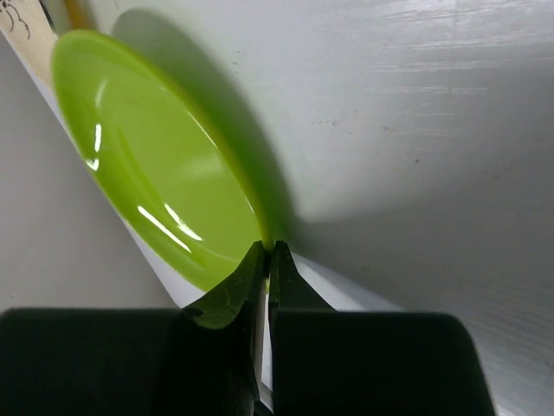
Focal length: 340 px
What distance separates the spot at [431, 295] from the spot at [229, 70], in meters? Round it.
0.10 m.

What distance separates the spot at [326, 57] from the spot at [232, 196], in meters? Round it.
0.08 m.

What distance separates the spot at [339, 16] from the spot at [95, 145], in meters? Round it.
0.20 m.

Compared to the spot at [326, 57], how much farther from the lens is the spot at [232, 196], in meters? Round it.
0.07 m.

Where along the depth axis is the spot at [229, 70], counting from the camera, in meters? Round it.
0.11 m.

From the camera, how far is the spot at [429, 269], in meters? Round it.
0.10 m.

delta depth the spot at [95, 145] vs the spot at [431, 295], in meters? Round it.
0.11 m.

